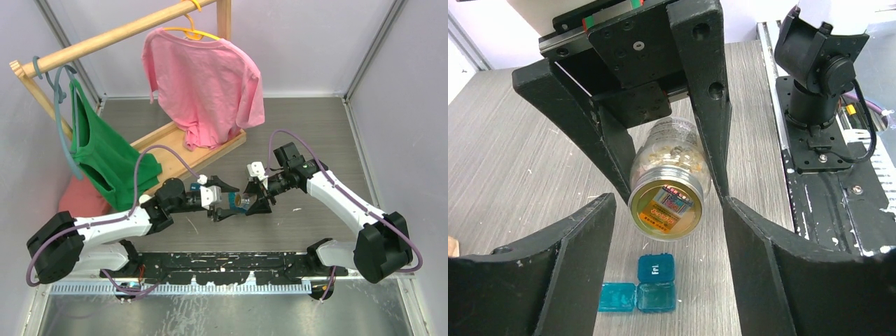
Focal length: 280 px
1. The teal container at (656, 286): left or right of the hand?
Left
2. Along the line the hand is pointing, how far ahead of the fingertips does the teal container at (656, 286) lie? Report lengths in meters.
0.005 m
